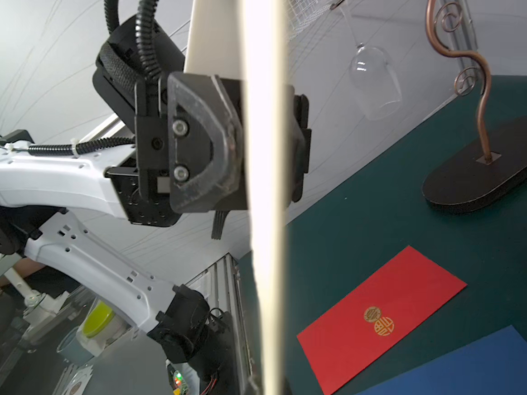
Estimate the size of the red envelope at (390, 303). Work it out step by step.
Real span ≈ 21.7 cm
Opposite edges: (312, 367), (437, 265)
Span in pixels = sqrt((437 - 312)^2 + (367 - 265)^2) = 161 px
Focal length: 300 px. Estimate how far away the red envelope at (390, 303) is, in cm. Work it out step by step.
Depth = focal length * real span / span in pixels = 300 * 21.7 / 161 = 40.4 cm
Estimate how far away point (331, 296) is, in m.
0.492
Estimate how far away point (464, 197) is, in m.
0.458
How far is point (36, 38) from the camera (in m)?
0.558
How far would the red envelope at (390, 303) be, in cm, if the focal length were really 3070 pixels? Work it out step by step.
Depth = focal length * real span / span in pixels = 3070 * 21.7 / 161 = 413.8 cm
